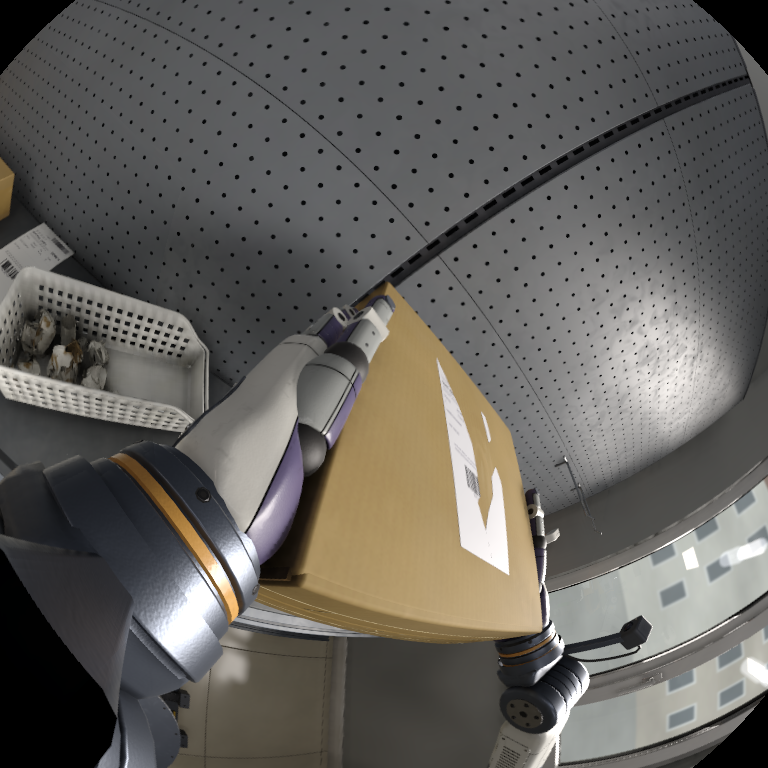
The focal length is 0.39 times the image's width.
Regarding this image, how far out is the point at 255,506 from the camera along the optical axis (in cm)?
6.7

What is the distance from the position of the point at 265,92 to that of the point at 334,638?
6.176 ft

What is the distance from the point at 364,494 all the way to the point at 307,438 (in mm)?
32

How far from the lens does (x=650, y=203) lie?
203 millimetres

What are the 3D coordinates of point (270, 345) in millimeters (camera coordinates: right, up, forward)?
(-150, 51, 371)

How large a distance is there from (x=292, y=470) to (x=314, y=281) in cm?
27.2

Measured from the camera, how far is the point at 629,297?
0.967ft

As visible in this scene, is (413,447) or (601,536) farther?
(601,536)

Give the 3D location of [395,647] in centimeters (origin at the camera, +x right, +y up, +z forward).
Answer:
(5.1, -116.1, 94.5)

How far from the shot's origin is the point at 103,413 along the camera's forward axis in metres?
0.217

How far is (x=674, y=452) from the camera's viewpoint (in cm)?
66.7

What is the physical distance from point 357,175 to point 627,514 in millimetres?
1166

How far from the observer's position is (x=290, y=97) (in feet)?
0.562

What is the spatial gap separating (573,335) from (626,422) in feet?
1.051

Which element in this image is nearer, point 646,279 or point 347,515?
point 347,515

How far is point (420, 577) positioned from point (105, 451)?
343 mm

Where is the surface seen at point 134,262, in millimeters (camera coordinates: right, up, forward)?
(-331, 161, 273)

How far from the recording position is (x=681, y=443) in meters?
0.557

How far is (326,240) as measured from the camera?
27.8 centimetres

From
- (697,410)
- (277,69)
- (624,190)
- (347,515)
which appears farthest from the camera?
(697,410)

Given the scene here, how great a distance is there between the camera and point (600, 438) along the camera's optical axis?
51.1cm

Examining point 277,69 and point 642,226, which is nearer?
point 277,69

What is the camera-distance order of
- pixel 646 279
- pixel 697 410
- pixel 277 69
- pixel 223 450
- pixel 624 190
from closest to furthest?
pixel 223 450 < pixel 277 69 < pixel 624 190 < pixel 646 279 < pixel 697 410
